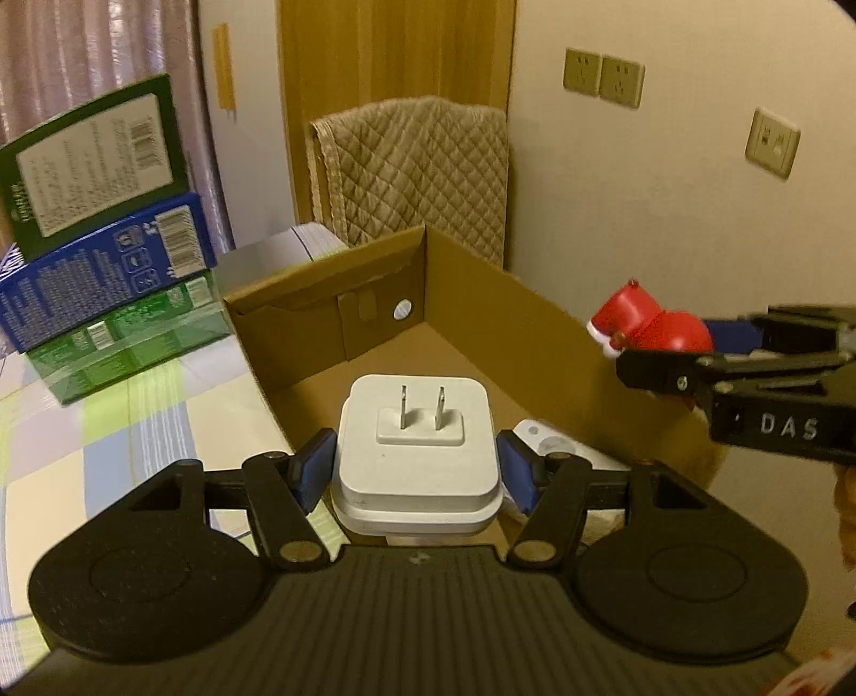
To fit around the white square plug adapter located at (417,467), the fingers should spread 0.053 meters.
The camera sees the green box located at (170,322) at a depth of 0.391 meters.
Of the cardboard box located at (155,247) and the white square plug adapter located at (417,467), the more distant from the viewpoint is the cardboard box.
